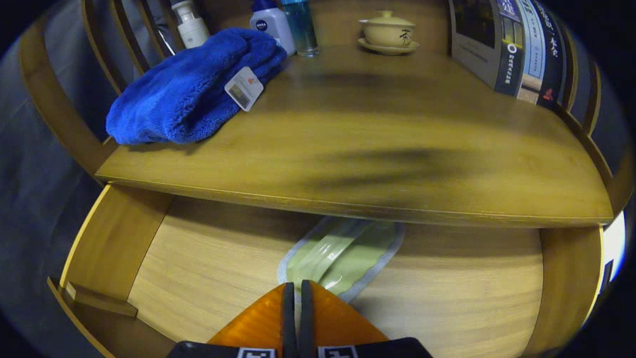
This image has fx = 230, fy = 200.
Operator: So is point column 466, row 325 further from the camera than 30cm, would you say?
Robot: Nope
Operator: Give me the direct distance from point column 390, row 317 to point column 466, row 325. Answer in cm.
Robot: Approximately 8.4cm
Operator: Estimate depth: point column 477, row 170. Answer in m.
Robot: Approximately 0.113m
